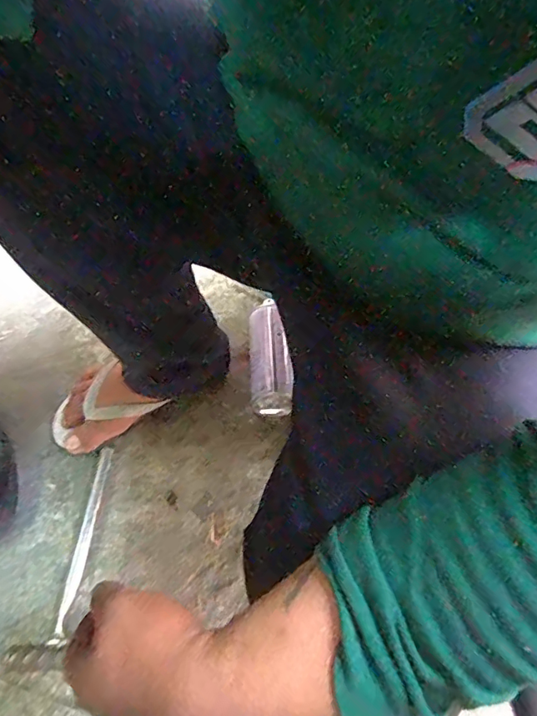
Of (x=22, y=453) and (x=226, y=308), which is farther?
(x=226, y=308)

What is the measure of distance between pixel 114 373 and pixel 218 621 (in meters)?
0.337

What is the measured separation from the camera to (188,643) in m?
0.262

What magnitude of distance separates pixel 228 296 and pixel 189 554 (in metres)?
0.419

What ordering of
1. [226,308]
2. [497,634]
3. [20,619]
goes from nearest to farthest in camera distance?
[497,634] → [20,619] → [226,308]

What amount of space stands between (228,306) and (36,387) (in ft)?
1.054

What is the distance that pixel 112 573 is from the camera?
1.973ft

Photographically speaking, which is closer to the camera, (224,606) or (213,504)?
(224,606)

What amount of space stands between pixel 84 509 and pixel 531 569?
0.554m

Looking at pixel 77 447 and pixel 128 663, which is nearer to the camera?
pixel 128 663

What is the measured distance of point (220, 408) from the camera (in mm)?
723

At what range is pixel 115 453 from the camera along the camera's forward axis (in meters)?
0.682

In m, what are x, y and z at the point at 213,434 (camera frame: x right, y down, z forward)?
(-0.077, 0.108, 0.706)

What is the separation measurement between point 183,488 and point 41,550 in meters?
0.185

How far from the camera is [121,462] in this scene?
2.221 feet

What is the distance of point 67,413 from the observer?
2.241 ft

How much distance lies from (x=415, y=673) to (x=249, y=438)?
48.4 centimetres

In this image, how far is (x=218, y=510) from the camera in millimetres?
650

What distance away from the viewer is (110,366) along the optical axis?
686 mm

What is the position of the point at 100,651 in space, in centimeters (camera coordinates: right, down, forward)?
(-9.4, 16.4, 27.9)

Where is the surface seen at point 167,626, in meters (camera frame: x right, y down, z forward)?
(-0.056, 0.148, 0.276)

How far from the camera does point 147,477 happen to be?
2.199 ft

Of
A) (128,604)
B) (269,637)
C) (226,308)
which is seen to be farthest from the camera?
(226,308)
